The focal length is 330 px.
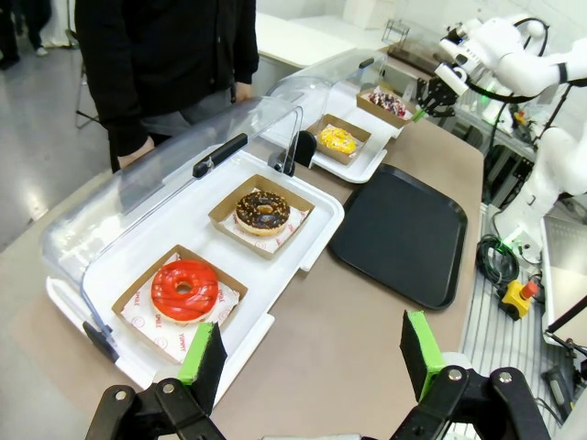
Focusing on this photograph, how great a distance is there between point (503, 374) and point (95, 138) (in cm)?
227.6

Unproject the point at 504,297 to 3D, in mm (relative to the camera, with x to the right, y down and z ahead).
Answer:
(574, 197, 762)

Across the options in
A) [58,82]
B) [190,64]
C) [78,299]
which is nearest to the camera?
[78,299]

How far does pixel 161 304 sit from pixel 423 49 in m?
2.16

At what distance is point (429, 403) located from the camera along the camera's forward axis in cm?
7.9

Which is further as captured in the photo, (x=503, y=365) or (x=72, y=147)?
(x=72, y=147)

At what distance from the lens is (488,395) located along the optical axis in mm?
84

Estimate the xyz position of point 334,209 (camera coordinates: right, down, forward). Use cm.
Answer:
(7.7, -2.9, 62.3)

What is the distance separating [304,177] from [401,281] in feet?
0.97

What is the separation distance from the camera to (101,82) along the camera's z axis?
1.622 ft

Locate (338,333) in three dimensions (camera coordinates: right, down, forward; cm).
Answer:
(6.8, 16.2, 47.7)

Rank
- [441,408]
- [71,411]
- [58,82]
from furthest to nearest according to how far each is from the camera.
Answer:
[58,82], [71,411], [441,408]

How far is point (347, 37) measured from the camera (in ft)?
5.12

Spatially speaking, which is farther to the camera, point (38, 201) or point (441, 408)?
point (38, 201)

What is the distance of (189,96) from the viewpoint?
69.1 cm

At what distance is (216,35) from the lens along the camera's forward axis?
2.095 ft

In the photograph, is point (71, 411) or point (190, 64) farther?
point (190, 64)

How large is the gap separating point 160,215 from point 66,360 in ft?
0.95

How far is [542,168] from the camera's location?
757mm

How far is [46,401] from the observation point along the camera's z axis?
0.30m

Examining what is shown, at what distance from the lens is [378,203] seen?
69.3 centimetres

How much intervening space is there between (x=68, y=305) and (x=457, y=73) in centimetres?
82.5

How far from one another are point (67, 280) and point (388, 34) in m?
2.10
